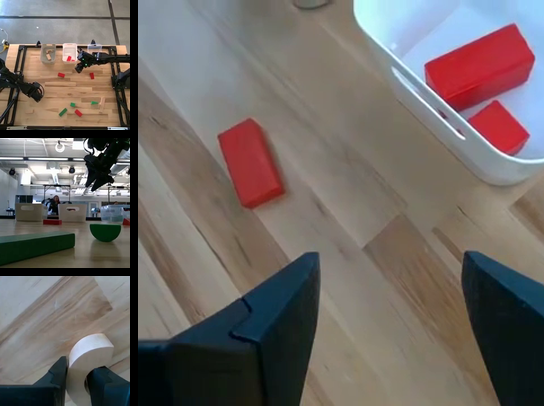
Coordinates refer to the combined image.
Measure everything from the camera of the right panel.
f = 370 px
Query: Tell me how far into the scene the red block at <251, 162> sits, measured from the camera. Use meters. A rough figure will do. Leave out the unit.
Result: 0.27
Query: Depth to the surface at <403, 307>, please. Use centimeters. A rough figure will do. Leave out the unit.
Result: 24
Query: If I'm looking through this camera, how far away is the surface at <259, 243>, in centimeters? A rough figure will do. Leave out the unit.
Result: 28
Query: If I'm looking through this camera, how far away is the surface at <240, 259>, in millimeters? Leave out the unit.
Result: 277
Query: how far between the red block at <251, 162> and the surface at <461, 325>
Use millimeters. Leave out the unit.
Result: 184
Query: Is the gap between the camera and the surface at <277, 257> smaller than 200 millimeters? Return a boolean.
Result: False
